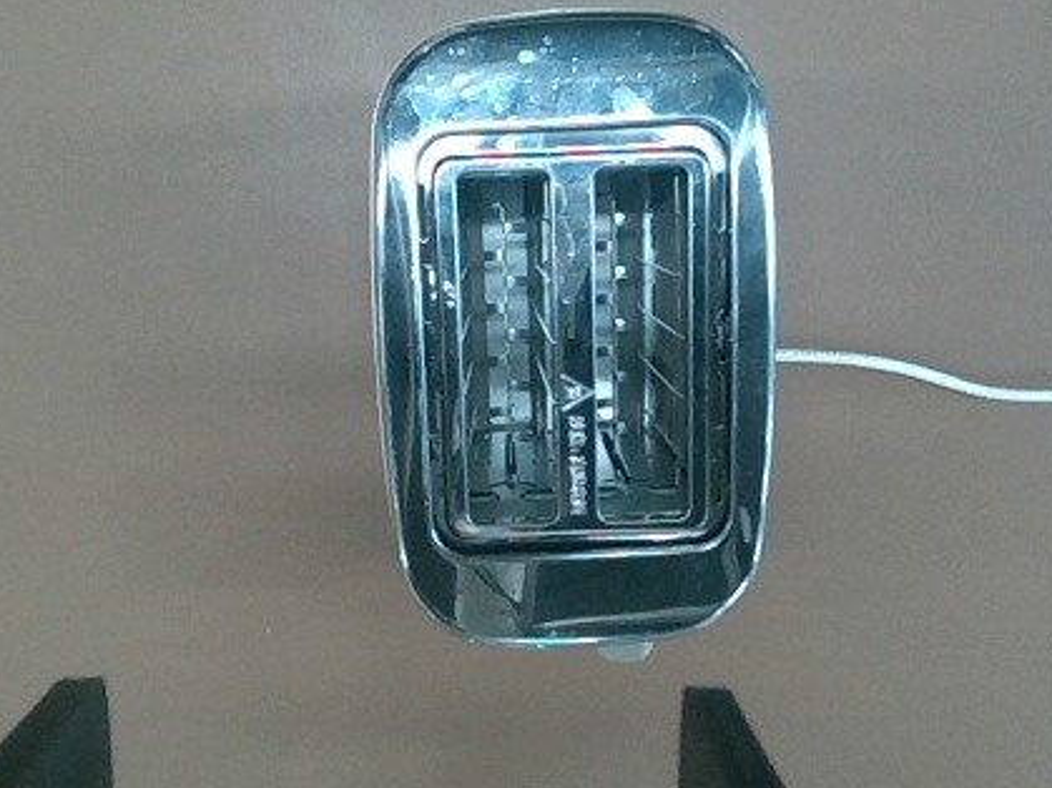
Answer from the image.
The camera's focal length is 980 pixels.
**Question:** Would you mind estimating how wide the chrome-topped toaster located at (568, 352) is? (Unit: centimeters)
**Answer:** roughly 15.5 cm

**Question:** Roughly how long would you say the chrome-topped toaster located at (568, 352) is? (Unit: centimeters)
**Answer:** roughly 24.7 cm

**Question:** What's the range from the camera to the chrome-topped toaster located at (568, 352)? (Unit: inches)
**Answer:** roughly 14.9 in

